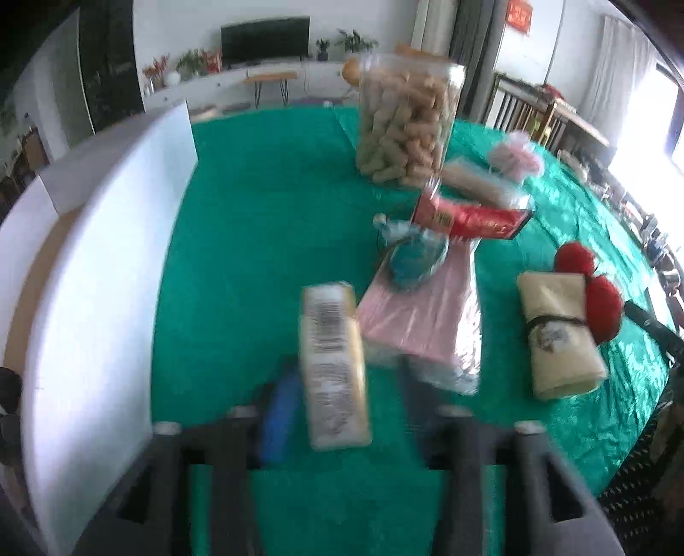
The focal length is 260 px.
Input: Measure how far the barcode near <329, 322> and the pink flat packet near <423, 316> are from each other.
Output: 8.3 centimetres.
Input: Measure how far the teal pouch near <412, 256> and the red packet near <470, 218> are from each other.
Output: 7.0 centimetres.
Input: Measure how far the surface at <395, 104> and the surface at <424, 90> are from each other.
Output: 3.5 centimetres.
Input: Measure how far the surface at <522, 392> and the surface at <205, 158> are from each other.
Output: 47.7 centimetres.
Input: Measure how far the surface at <408, 242> and the surface at <175, 349> are from each other.
Output: 19.0 centimetres.
